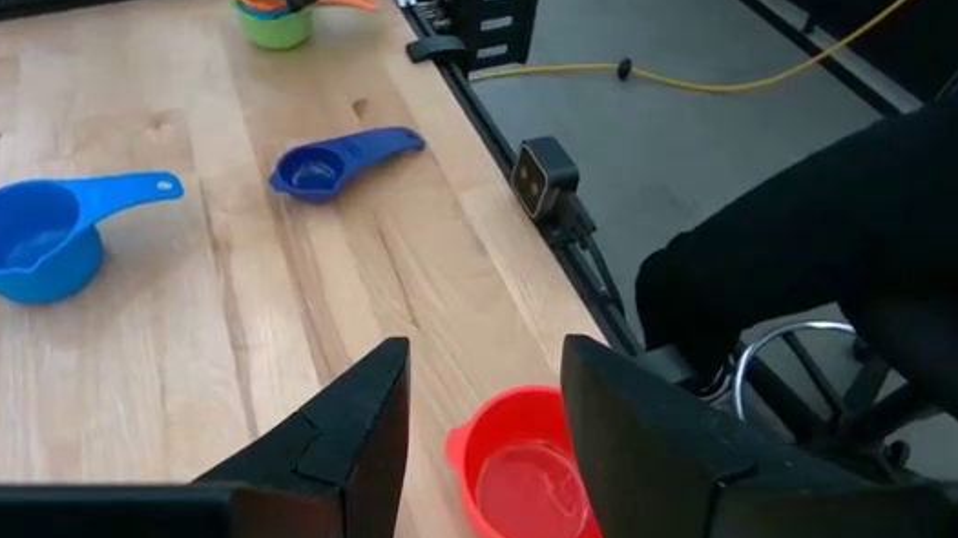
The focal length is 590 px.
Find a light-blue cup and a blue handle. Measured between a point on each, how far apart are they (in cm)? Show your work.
Light-blue cup: at (20, 241), depth ≈ 40.9 cm
Blue handle: at (110, 194), depth ≈ 39.6 cm
Difference in the image plane ≈ 7.8 cm
Depth difference = 40.9 − 39.6 = 1.3 cm
Straight-line distance = √(difference in the image plane² + depth difference²) = √(7.8² + 1.3²) = 7.9 cm
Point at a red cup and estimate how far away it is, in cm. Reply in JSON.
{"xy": [508, 451], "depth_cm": 33.5}
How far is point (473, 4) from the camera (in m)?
0.77
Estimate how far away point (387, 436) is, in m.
0.08
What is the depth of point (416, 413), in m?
0.35
